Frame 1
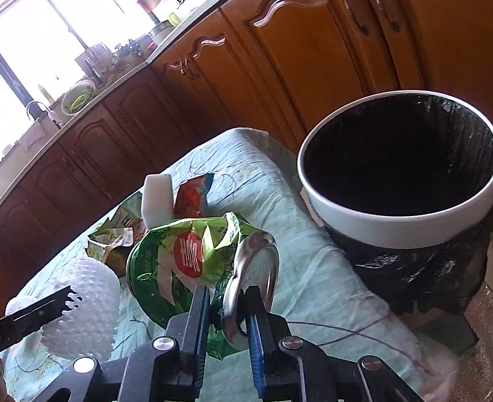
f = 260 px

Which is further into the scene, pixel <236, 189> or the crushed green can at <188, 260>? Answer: Pixel <236, 189>.
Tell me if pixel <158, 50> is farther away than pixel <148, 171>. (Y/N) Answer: N.
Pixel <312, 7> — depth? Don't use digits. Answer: Forty-six centimetres.
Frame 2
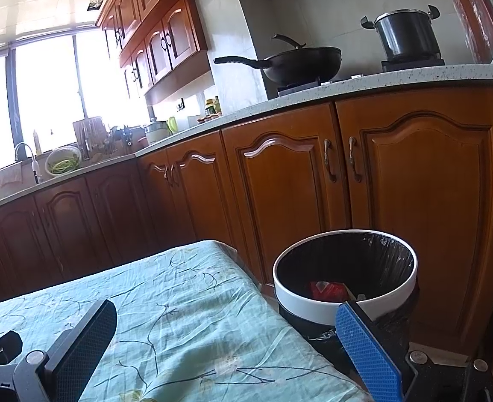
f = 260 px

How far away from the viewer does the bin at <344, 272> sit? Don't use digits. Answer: Forty-one centimetres.
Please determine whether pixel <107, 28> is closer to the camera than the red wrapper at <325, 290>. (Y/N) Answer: N.
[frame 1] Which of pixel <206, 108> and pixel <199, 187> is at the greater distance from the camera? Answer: Pixel <206, 108>.
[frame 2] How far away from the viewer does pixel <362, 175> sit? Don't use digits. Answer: Sixty-one centimetres.
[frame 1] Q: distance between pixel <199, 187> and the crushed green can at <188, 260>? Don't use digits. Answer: Fifteen centimetres.
